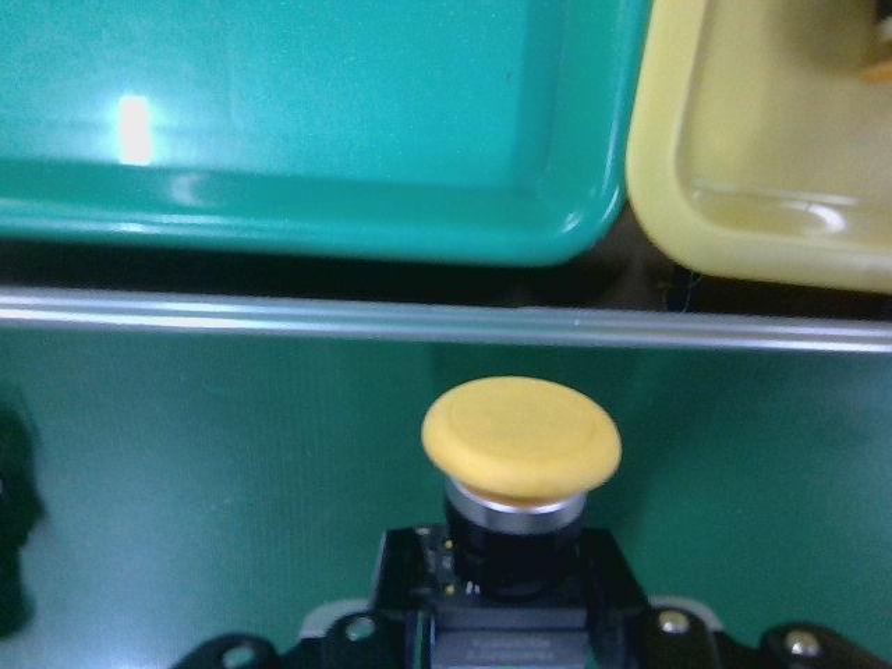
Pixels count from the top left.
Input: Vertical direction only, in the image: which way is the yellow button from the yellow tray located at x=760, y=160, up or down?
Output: down
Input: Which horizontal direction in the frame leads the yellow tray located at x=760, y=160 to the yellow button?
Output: left
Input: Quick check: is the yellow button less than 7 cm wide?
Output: yes
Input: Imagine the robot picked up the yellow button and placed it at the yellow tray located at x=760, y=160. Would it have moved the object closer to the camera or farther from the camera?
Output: farther
